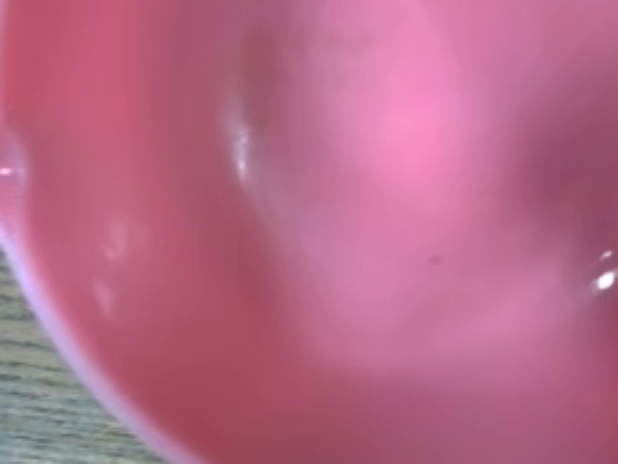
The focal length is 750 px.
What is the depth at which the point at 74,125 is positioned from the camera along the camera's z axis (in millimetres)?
89

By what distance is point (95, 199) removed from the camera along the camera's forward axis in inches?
3.54

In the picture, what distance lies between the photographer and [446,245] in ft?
0.295

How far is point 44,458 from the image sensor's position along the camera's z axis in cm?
10.6

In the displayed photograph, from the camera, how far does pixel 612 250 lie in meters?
0.087

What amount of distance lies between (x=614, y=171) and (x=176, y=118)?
2.06 inches

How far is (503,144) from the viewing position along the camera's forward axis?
87mm

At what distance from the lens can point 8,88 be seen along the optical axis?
0.289 ft

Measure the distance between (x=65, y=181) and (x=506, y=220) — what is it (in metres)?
0.050

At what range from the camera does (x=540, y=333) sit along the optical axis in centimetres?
8.9

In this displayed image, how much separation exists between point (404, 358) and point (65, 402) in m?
0.045

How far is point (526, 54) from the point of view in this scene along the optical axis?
0.085 meters

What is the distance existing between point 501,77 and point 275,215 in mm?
32

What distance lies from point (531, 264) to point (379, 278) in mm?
19

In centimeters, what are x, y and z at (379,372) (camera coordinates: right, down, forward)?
(0.9, 1.7, 9.1)

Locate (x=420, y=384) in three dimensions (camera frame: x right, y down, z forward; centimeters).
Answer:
(1.4, 1.9, 9.1)

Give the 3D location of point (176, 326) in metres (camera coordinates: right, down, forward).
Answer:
(-0.014, 0.011, 0.090)

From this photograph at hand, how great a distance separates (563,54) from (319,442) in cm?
5.3
